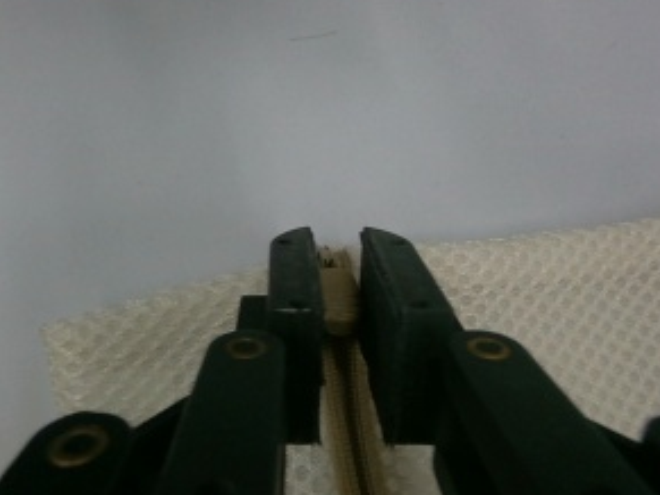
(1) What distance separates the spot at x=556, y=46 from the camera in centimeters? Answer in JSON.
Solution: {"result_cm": 14.8}
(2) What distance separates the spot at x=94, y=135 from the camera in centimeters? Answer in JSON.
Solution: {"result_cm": 13.2}
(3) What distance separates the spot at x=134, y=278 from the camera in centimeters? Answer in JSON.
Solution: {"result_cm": 12.3}
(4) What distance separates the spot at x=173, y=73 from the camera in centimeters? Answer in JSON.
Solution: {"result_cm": 13.8}
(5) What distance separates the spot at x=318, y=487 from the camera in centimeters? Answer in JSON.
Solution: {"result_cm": 9.6}
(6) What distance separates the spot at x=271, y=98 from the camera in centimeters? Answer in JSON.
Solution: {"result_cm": 13.8}
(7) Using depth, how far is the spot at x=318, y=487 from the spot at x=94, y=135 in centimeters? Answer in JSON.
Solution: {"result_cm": 10.6}
